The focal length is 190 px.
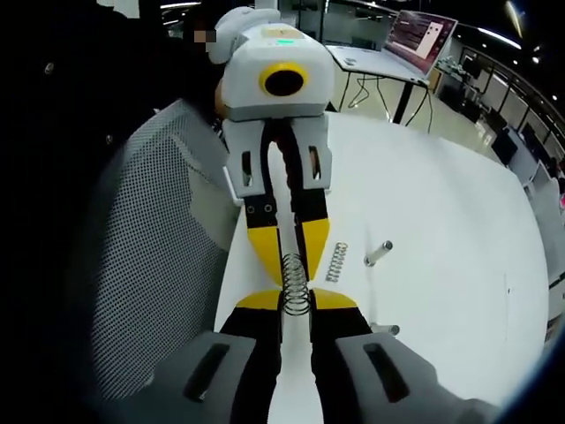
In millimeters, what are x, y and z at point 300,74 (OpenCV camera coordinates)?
(6, -74, 82)

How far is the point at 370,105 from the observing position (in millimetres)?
1814

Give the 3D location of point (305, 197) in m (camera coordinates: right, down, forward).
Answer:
(0.013, -0.010, 0.137)

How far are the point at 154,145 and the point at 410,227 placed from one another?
373mm

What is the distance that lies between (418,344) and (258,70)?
32.7cm

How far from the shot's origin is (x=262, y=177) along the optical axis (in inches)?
5.20

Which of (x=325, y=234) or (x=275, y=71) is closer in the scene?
(x=275, y=71)

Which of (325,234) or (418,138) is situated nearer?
(325,234)

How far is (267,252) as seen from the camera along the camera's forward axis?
13.3 centimetres

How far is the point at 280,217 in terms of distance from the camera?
0.274 meters

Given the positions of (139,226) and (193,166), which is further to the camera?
(193,166)

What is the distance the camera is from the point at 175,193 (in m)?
0.196

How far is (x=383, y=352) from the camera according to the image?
0.141 feet

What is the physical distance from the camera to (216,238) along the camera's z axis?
0.851 feet

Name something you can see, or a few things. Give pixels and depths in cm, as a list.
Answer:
- pin (378, 253): 19.8 cm

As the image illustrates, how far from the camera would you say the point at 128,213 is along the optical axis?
0.454 feet

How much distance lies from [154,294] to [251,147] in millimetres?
184

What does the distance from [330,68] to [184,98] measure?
190 millimetres
